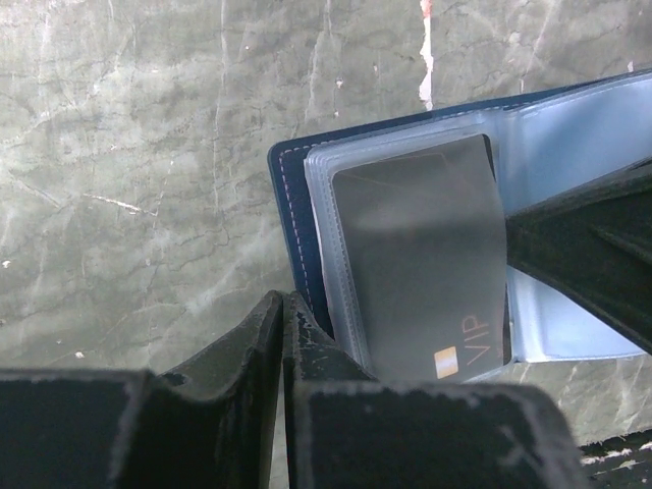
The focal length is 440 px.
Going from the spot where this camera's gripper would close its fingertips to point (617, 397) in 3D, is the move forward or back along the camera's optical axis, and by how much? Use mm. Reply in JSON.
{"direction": "forward", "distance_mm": 58}

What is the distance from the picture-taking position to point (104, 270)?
13.4 cm

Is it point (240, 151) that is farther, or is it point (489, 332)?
point (489, 332)

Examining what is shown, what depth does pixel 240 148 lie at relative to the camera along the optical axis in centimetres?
13.9

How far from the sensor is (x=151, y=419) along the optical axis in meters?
0.035

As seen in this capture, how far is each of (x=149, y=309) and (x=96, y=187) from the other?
42 millimetres

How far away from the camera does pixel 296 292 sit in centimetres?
14.0

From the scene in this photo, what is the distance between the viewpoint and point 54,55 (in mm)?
119

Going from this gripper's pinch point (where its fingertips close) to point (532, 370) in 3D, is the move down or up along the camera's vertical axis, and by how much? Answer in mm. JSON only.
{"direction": "down", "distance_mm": 35}

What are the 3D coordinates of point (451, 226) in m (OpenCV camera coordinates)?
(0.041, -0.006, 0.148)

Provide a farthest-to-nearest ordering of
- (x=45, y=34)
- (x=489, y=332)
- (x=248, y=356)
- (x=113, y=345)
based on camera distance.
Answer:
(x=489, y=332), (x=113, y=345), (x=45, y=34), (x=248, y=356)

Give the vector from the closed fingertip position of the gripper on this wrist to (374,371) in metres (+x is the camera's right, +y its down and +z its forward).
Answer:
(0.031, 0.025, 0.002)

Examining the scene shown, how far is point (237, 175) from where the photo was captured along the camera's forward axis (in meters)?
0.140

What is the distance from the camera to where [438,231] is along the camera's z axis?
0.484 ft

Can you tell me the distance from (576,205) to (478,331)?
0.179ft

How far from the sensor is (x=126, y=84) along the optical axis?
0.126 m

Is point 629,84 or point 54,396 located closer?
point 54,396

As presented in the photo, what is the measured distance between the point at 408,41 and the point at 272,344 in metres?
0.107

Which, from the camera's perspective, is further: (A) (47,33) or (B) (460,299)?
(B) (460,299)

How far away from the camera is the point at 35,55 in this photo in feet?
0.387

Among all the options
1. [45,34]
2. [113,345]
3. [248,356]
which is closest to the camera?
[248,356]

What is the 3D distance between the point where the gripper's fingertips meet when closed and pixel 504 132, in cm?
9.5

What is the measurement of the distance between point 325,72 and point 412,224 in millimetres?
56

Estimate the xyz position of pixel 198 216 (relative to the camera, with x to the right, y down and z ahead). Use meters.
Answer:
(-0.041, -0.009, 0.139)

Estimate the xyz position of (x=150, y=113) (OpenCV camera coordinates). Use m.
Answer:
(-0.053, -0.039, 0.129)

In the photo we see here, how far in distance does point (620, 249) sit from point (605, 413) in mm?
120
